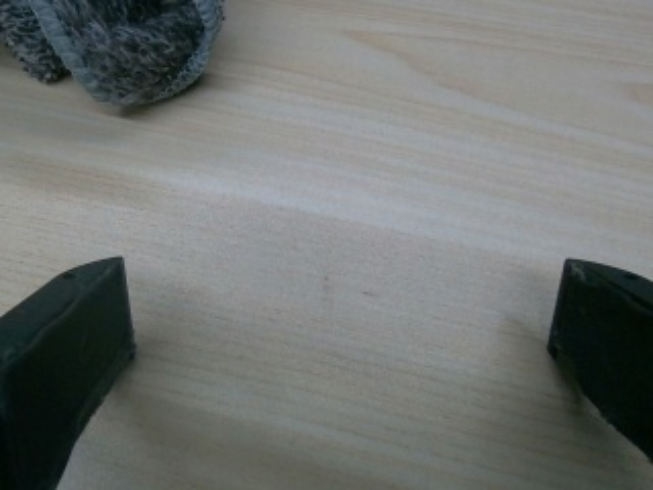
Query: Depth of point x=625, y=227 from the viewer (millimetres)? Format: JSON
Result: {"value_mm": 117}
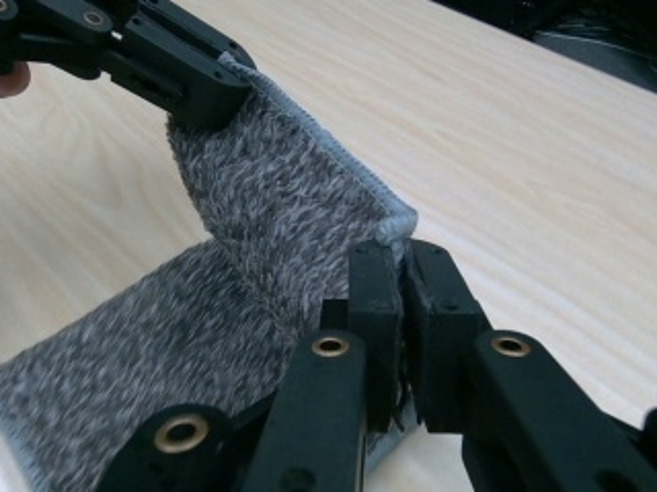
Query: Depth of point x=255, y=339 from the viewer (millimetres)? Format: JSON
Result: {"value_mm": 197}
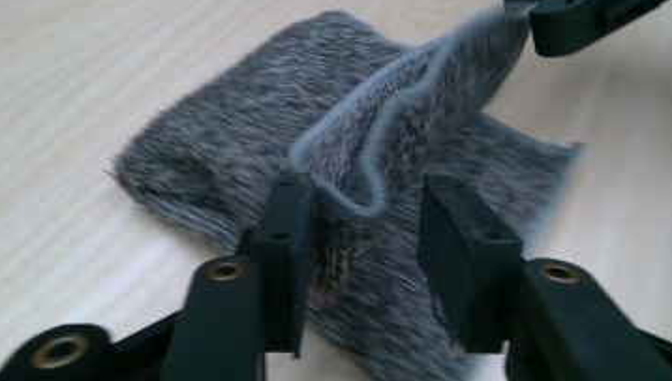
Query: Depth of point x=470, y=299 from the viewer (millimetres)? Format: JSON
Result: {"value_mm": 73}
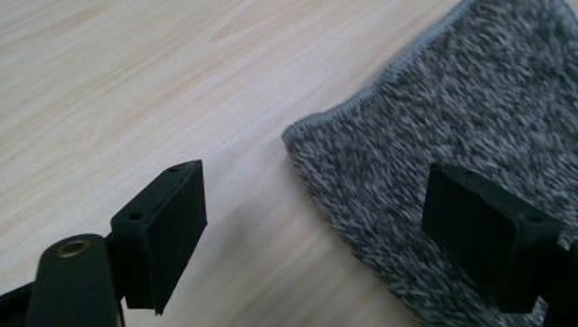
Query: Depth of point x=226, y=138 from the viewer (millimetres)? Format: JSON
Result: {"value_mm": 132}
